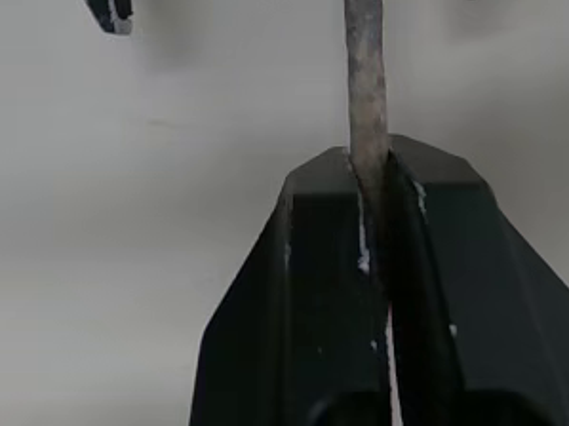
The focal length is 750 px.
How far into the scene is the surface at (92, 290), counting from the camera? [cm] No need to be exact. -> 12cm.
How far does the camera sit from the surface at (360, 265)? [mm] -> 69mm.
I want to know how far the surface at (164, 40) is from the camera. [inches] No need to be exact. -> 5in.
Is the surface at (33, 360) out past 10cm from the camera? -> Yes.
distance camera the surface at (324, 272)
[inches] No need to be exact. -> 3in.
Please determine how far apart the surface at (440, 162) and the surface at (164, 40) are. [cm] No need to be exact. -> 6cm.
